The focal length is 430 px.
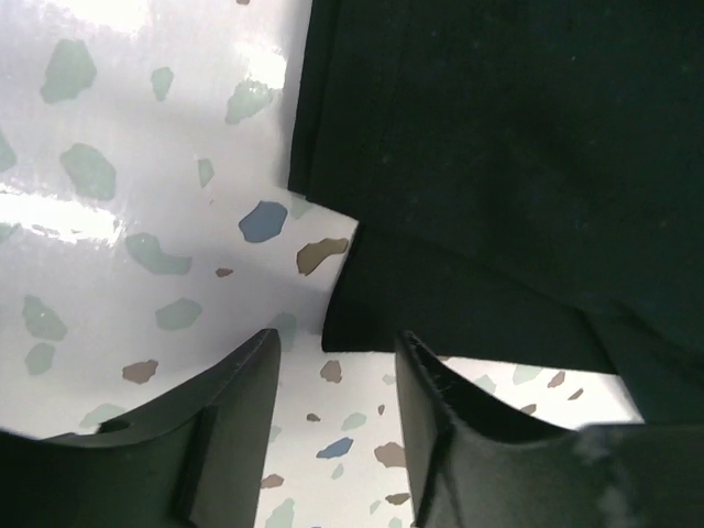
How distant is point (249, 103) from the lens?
12.2 centimetres

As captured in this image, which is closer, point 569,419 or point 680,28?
point 680,28

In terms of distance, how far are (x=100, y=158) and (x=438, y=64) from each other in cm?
10.1

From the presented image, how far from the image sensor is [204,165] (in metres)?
0.124

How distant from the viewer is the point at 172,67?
0.113m

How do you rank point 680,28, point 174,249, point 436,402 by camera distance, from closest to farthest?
point 436,402
point 174,249
point 680,28

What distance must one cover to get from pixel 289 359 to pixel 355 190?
66 millimetres

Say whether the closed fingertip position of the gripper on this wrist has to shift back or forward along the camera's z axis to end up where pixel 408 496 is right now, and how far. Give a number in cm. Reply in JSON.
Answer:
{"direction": "forward", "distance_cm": 6.0}

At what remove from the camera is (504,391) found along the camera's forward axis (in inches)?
7.99

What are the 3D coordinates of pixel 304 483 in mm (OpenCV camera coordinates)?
(-24, 92, 182)

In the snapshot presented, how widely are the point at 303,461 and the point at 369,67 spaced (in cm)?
15.1

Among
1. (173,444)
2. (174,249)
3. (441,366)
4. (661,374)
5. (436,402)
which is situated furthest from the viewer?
(661,374)

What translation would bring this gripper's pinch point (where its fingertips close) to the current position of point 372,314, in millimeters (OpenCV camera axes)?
(13, -7, 12)

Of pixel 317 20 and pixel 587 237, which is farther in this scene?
pixel 587 237

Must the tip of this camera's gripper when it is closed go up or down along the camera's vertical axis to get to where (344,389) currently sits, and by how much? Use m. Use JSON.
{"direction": "down", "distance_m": 0.024}

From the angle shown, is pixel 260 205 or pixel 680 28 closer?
pixel 260 205

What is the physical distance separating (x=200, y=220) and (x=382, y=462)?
134 mm

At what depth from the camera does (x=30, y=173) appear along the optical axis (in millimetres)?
111

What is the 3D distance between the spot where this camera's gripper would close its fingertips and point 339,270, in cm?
2.4

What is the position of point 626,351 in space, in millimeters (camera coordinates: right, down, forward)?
(129, 40, 204)

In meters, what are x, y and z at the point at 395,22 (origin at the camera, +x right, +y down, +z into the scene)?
(0.011, -0.071, 0.124)

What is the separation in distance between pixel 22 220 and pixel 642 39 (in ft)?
0.686

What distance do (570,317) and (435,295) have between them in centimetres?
7.4

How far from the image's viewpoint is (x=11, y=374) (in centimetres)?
12.7

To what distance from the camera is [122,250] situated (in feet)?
0.411

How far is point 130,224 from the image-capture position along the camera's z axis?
0.124 metres

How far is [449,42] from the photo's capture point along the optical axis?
0.426ft
